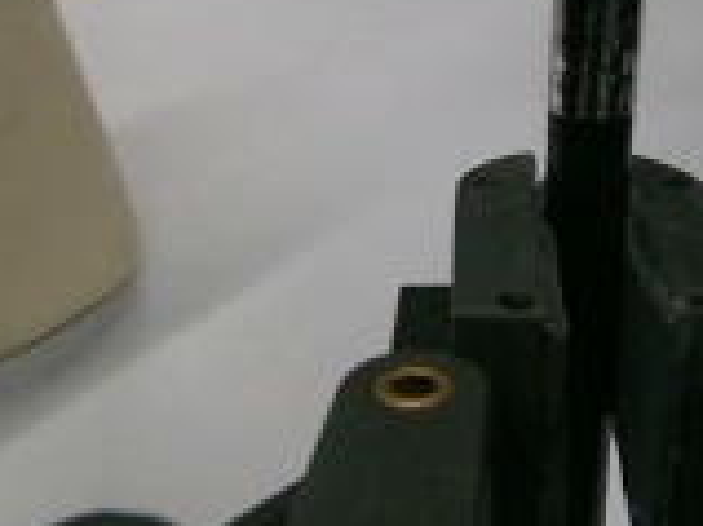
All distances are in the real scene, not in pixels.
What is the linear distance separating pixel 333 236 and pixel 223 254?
3.1 centimetres

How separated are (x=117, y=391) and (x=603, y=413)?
0.592 feet

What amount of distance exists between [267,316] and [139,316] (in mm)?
35

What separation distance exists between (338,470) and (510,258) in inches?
1.09

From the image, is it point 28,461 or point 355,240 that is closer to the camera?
point 28,461

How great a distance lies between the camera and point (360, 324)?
25.5cm

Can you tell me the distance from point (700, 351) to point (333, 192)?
0.221 meters

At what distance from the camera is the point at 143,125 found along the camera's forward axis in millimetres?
319

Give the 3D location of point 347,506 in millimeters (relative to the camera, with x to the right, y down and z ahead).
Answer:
(0, 15, 61)

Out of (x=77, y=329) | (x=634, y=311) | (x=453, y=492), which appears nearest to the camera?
(x=453, y=492)

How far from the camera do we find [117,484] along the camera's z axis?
0.234m

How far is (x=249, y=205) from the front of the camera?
0.290m

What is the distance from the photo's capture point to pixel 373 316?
25.6 cm

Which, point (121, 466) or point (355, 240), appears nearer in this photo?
point (121, 466)

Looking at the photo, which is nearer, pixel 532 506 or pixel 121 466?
pixel 532 506

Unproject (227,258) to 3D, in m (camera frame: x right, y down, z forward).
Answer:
(-0.034, -0.002, 0.277)

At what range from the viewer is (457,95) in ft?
1.027

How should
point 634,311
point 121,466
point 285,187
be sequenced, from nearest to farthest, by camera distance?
point 634,311, point 121,466, point 285,187

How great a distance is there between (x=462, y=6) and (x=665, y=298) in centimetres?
28.6

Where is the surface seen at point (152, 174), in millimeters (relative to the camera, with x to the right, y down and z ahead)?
(-60, -28, 304)

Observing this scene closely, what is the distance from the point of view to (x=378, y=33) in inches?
13.44

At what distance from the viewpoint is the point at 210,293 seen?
269 mm

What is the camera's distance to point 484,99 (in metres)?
0.311
